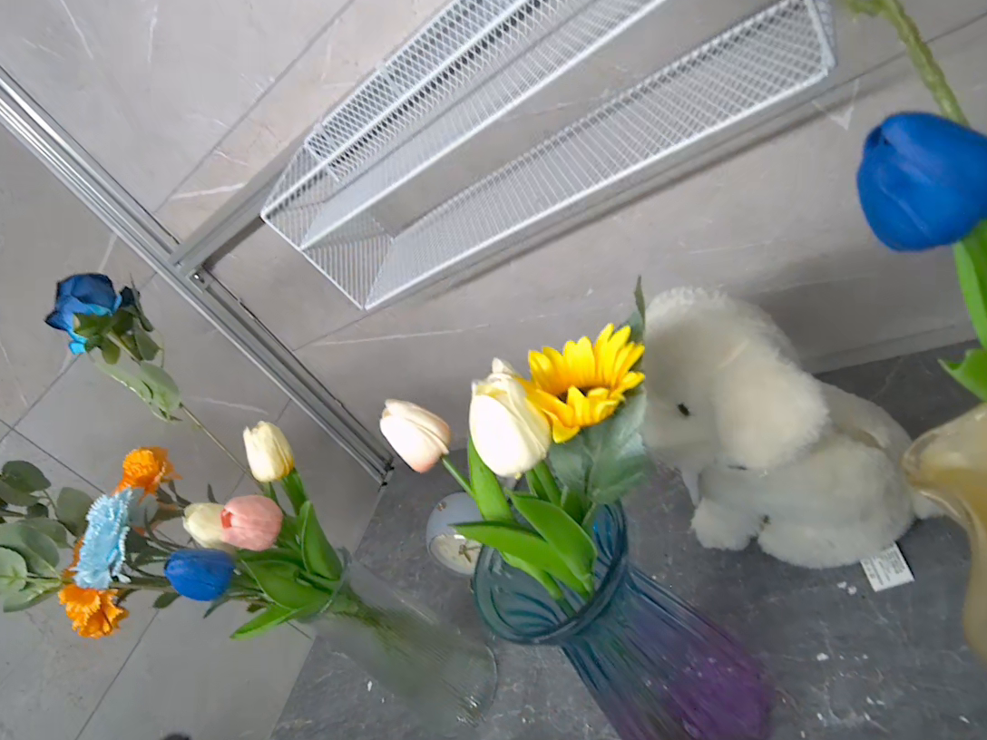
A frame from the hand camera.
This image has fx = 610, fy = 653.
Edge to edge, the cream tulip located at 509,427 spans 3.3 centimetres.
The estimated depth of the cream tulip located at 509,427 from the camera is 28.0 centimetres.
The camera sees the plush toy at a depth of 35.8 centimetres.
